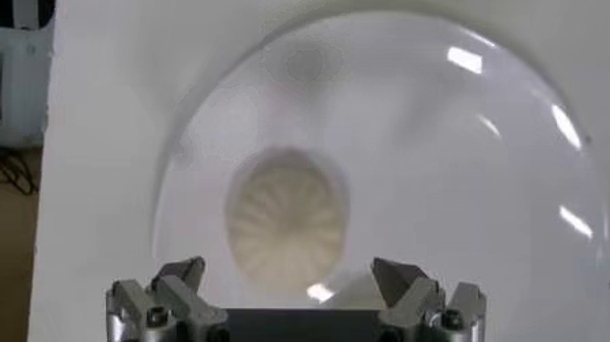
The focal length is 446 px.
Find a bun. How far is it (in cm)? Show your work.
Location: (287, 216)
Edges: (256, 167), (313, 282)
Size in pixels = sqrt((313 - 256)^2 + (282 - 167)^2) = 128 px
Physical size ≈ 8.6 cm
Depth = focal length * physical size / size in pixels = 446 * 8.6 / 128 = 30.0 cm
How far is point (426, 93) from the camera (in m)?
0.315
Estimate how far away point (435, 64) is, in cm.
30.7
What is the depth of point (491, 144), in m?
0.323
